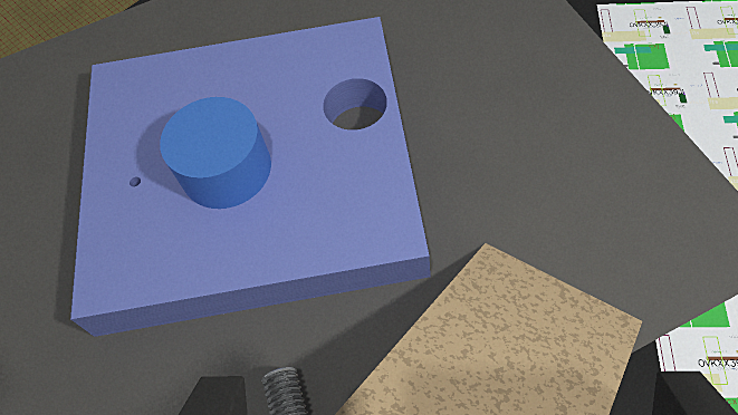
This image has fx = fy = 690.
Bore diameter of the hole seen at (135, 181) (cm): 0.6cm
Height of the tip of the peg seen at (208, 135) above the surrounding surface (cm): 2.9cm
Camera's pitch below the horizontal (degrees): 61°
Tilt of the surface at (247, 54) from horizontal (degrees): 0°
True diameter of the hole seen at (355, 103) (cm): 3.4cm
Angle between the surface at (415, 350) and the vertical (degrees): 57°
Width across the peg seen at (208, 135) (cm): 4.6cm
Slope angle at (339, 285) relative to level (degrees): 90°
